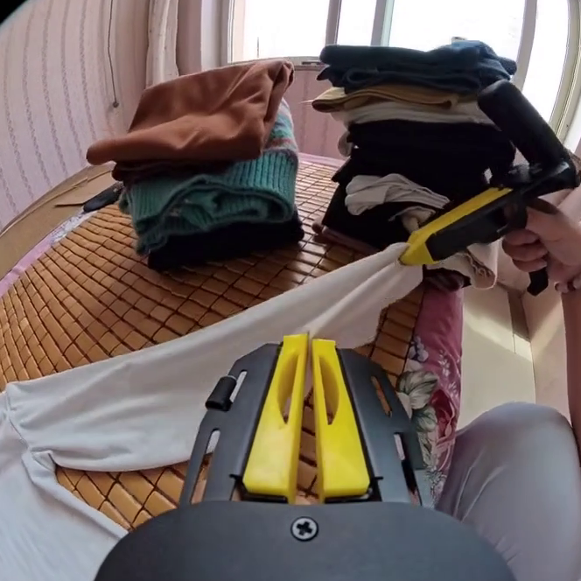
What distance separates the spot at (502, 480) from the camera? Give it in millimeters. 135 millimeters
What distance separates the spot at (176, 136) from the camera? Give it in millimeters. 288 millimeters
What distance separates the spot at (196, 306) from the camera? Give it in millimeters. 327 millimeters
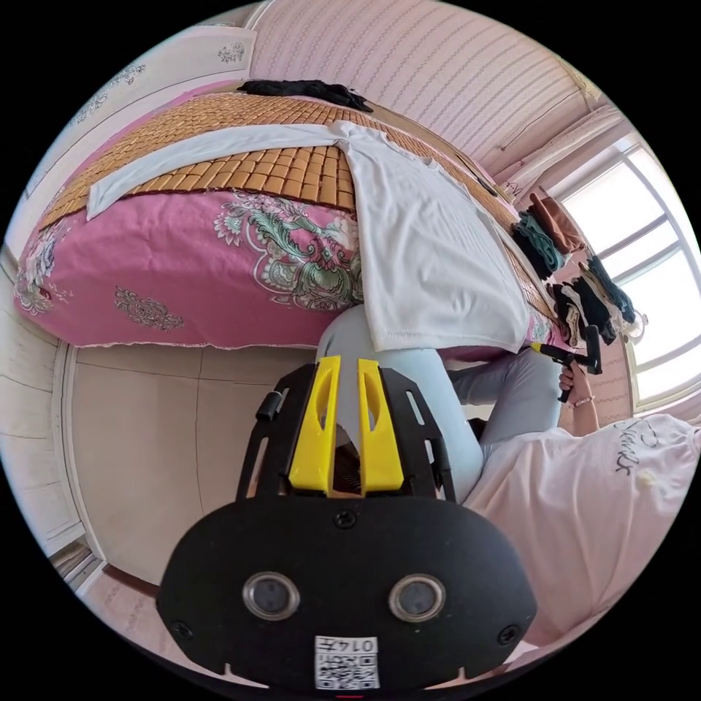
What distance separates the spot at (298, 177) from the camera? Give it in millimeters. 218 millimeters
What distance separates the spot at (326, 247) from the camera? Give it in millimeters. 216 millimeters
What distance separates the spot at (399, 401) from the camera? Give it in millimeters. 90 millimeters
